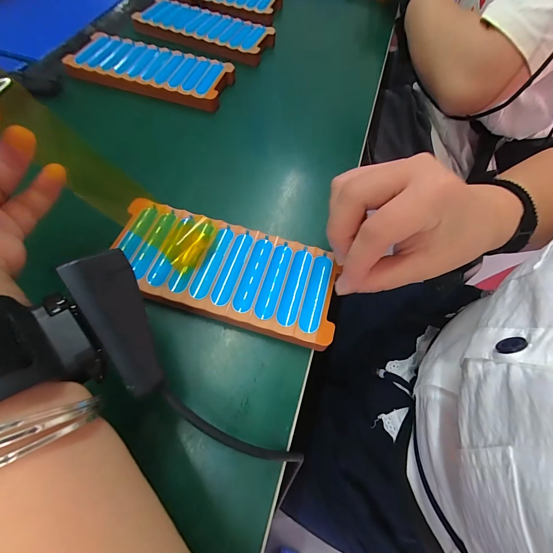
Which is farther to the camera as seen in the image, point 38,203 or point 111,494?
point 38,203

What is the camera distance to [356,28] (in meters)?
0.536

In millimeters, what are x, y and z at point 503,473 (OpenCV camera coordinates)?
(109, 95, 138)

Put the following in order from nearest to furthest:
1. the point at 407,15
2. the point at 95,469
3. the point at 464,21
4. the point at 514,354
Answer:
1. the point at 95,469
2. the point at 514,354
3. the point at 464,21
4. the point at 407,15

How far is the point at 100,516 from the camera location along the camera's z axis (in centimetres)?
9.5

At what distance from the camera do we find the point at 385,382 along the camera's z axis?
1.076ft

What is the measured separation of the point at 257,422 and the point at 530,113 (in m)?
0.600

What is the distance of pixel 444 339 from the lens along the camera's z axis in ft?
0.872

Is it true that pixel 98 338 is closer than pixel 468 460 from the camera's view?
Yes

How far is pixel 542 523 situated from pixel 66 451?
0.184 m

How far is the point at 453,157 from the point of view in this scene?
0.553m

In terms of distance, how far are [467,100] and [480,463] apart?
37.7cm

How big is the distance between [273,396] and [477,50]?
0.406 m

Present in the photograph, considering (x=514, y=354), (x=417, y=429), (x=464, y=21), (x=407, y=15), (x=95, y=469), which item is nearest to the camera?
(x=95, y=469)

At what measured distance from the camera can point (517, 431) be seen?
0.461 ft

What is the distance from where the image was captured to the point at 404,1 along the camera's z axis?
0.413 m

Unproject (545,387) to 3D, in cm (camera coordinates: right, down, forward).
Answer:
(12.9, 5.3, 13.8)

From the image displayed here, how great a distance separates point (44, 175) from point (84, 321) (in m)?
0.109

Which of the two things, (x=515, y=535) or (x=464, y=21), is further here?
(x=464, y=21)

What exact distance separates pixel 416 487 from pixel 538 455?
0.514ft

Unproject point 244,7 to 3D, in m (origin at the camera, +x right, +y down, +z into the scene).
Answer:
(-0.045, -0.382, 0.409)

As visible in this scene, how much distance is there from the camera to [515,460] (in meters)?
0.136

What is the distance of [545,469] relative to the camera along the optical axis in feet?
0.411
